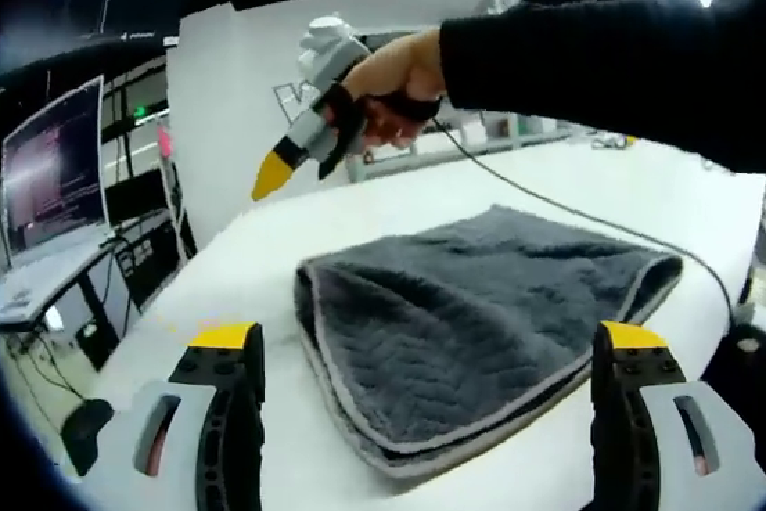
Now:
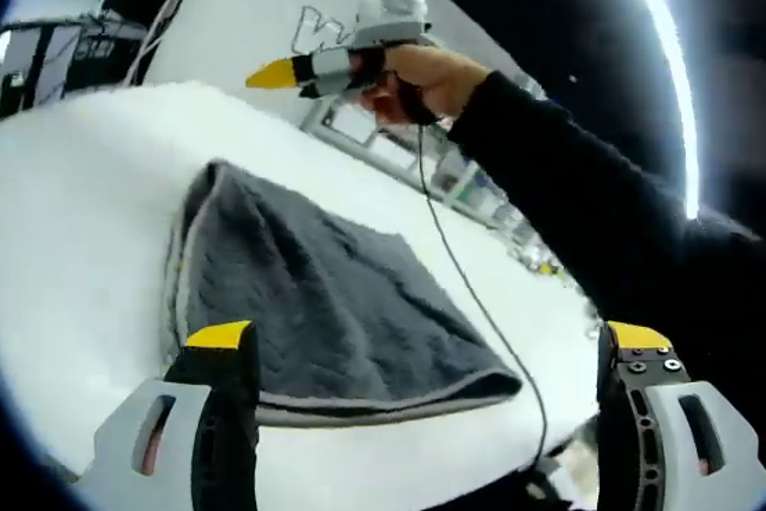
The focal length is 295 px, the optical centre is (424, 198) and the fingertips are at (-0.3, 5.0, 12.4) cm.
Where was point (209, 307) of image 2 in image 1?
[372, 387]
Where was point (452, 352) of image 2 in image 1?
[604, 274]
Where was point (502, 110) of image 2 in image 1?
[472, 50]
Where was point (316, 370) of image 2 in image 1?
[497, 377]
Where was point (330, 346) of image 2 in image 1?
[498, 349]
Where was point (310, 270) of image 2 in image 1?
[442, 294]
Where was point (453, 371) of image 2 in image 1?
[617, 291]
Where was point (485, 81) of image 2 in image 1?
[440, 39]
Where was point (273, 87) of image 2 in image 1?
[281, 185]
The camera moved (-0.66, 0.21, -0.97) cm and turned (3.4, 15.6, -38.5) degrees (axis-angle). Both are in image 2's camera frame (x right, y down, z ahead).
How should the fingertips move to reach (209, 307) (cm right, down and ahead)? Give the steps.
Same point in image 1: (372, 387)
Lens distortion: too large to triangulate
Estimated depth ≈ 14.0 cm
Right of the camera ≈ -13.6 cm
Down from the camera ≈ 6.9 cm
From the fingertips = (right, down, depth) − fingertips = (-13.6, 6.9, 14.0) − (-0.3, 5.0, 12.4) = (-13.3, 1.9, 1.6) cm
Would closing now pinch that exact spot? no
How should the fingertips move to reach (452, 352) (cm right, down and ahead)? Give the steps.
Same point in image 1: (604, 274)
Lens distortion: too large to triangulate
Estimated depth ≈ 26.5 cm
Right of the camera ≈ 2.8 cm
Down from the camera ≈ 15.4 cm
From the fingertips = (right, down, depth) − fingertips = (2.8, 15.4, 26.5) − (-0.3, 5.0, 12.4) = (3.1, 10.4, 14.1) cm
Would closing now pinch that exact spot? no
